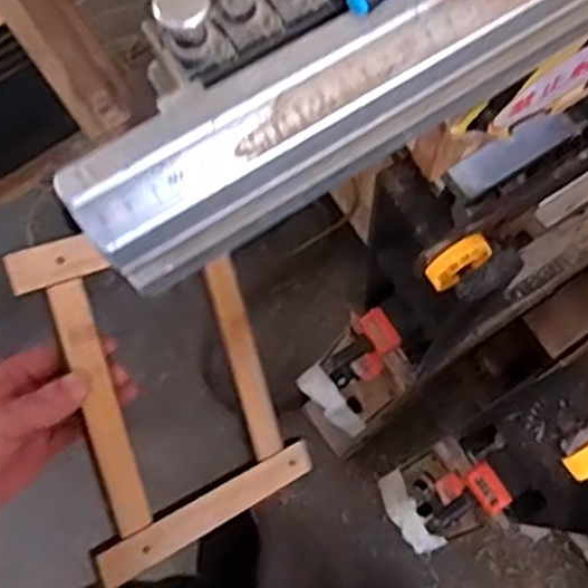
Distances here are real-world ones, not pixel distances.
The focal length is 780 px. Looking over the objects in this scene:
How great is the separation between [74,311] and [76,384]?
0.161 feet

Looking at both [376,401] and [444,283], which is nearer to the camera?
[444,283]

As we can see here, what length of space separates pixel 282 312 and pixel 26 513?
0.582 m

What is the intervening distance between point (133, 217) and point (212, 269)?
33.7 cm

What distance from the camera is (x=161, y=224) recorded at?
0.945 feet

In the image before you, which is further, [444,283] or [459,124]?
[444,283]

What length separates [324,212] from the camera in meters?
1.517

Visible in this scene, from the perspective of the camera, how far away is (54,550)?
147.7cm

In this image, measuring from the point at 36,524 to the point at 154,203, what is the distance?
1.349 meters

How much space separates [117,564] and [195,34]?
41.5cm

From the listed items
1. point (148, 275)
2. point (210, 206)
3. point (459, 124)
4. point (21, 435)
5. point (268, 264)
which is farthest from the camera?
point (268, 264)

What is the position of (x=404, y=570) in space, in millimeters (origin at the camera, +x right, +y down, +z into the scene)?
(203, 499, 1445)

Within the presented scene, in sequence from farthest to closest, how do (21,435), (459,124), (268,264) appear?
1. (268,264)
2. (21,435)
3. (459,124)

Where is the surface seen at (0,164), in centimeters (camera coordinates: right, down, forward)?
(-32.4, -14.5, 88.9)

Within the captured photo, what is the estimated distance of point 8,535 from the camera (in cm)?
147.6

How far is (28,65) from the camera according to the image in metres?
0.772

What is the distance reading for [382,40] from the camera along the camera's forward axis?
289mm

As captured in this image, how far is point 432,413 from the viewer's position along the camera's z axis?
1.436 m

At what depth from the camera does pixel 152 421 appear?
1575 mm

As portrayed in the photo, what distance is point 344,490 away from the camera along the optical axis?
4.861 ft

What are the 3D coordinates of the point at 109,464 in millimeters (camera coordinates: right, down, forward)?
(-126, 117, 567)

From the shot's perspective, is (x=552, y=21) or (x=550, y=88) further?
(x=550, y=88)

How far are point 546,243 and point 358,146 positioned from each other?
0.732 metres
